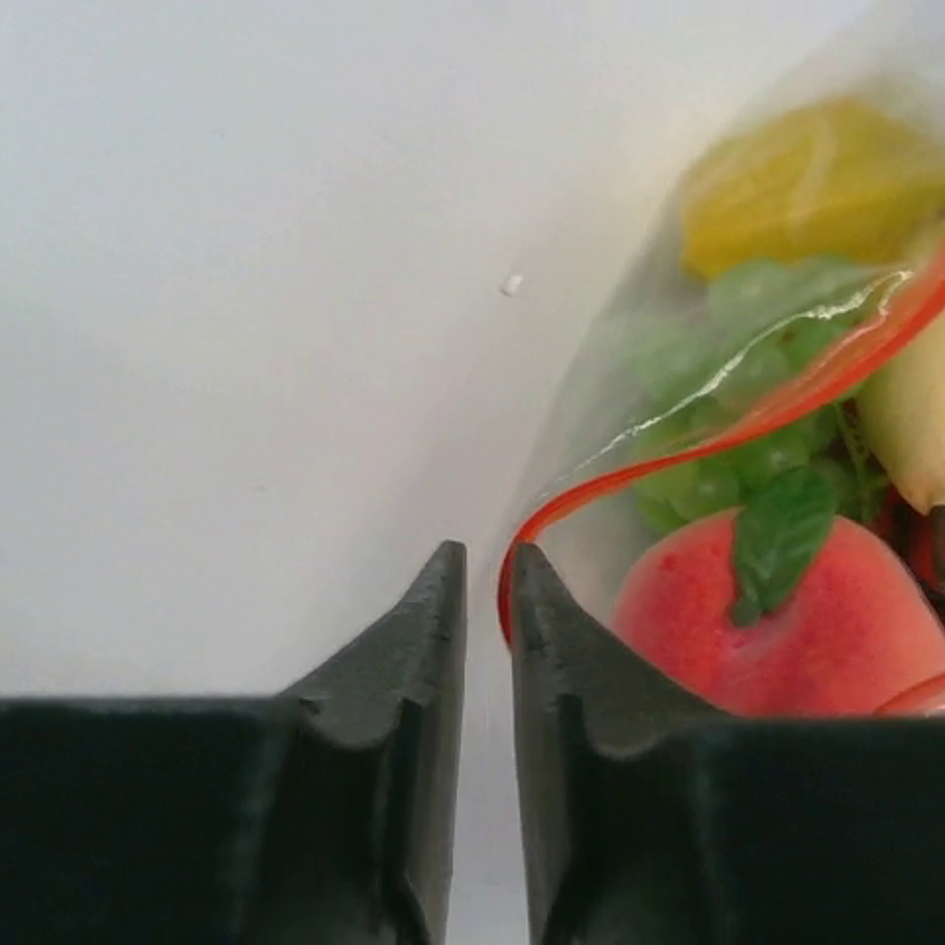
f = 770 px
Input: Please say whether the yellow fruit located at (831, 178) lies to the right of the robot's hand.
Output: yes
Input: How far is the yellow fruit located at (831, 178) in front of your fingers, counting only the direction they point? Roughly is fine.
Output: about 0.09 m
